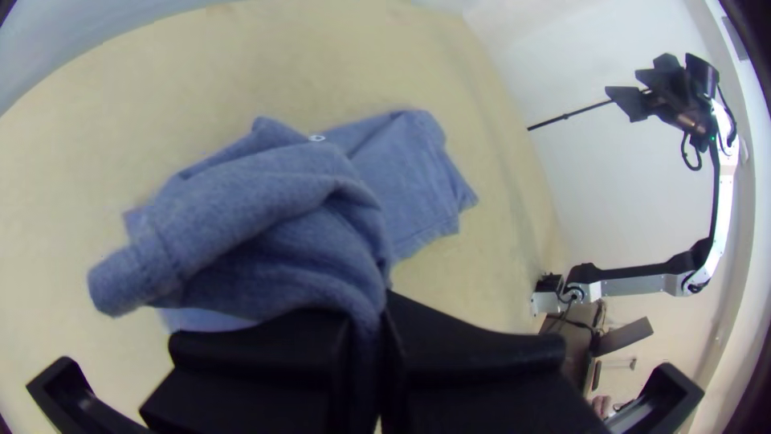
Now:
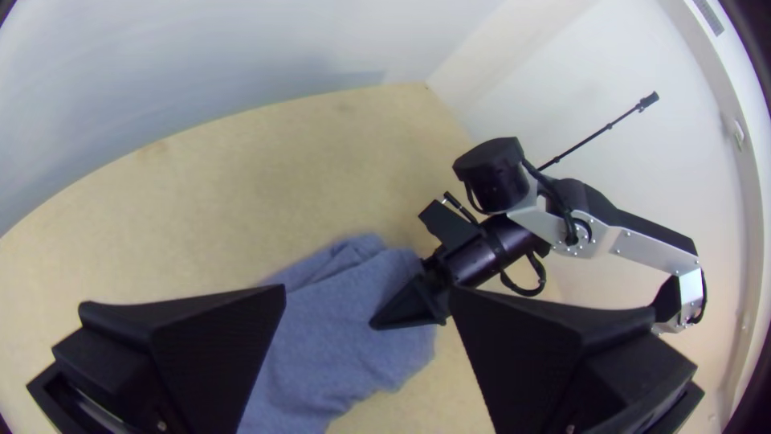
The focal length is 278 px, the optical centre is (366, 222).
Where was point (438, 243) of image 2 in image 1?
hidden
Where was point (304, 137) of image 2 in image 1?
[364, 27]
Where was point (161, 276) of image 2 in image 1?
[219, 115]
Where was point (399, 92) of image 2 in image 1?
[441, 15]
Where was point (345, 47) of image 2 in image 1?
out of view
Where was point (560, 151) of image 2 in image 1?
[571, 115]
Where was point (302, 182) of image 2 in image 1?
[362, 60]
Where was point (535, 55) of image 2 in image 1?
[561, 21]
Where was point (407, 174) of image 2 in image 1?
[448, 80]
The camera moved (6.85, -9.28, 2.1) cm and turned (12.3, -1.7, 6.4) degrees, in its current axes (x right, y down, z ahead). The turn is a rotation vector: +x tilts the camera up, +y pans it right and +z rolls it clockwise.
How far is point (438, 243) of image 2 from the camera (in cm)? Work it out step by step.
Same point in image 1: hidden, so can't triangulate
Depth by eye ≈ 43.1 cm
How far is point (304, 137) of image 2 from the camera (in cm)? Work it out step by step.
Same point in image 1: (364, 27)
Lens distortion: too large to triangulate
Depth by eye ≈ 38.5 cm
